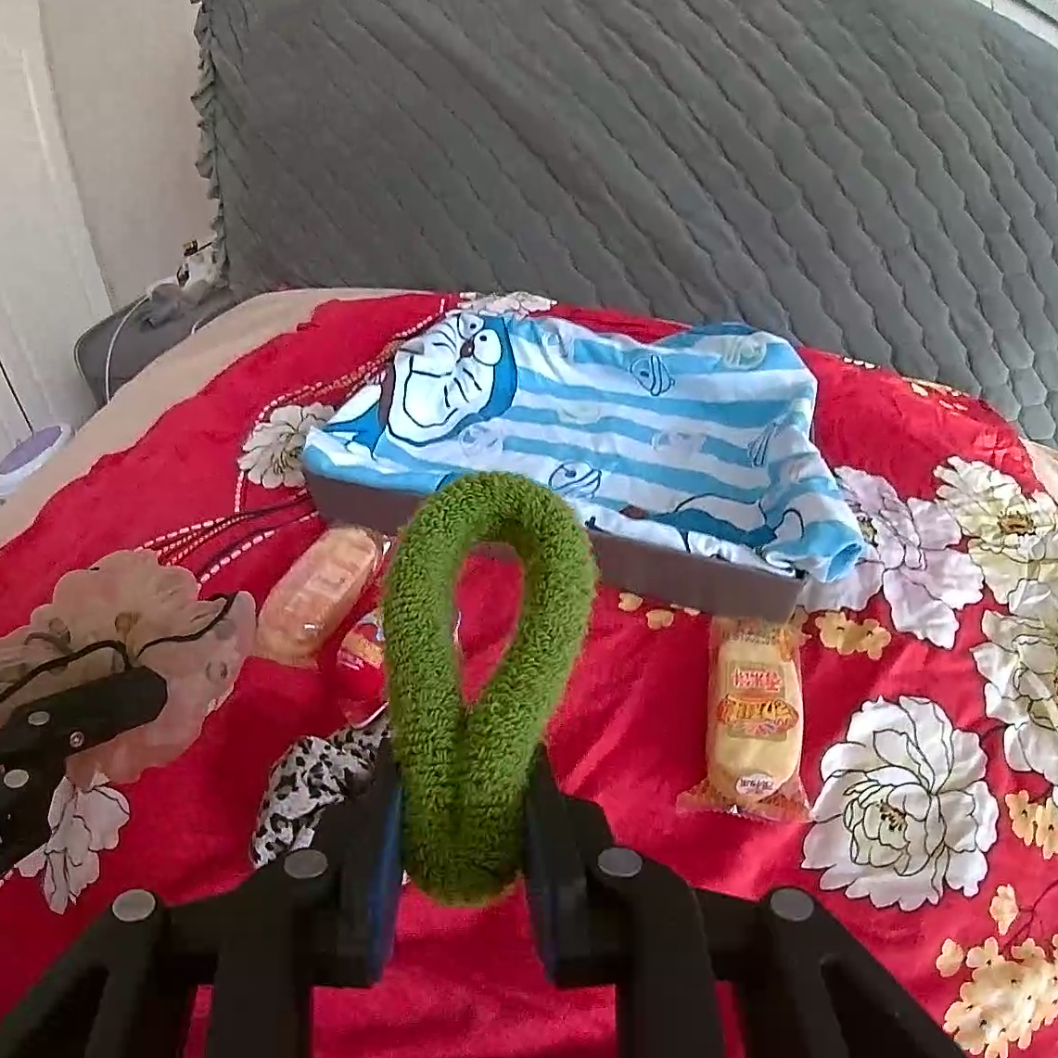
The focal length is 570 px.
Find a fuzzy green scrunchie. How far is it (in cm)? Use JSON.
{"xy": [462, 760], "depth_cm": 10.0}
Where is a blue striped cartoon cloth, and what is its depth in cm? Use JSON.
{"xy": [679, 442], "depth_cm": 36.8}
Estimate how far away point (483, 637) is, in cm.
28.4
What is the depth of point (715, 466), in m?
0.346
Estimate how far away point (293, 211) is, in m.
0.650
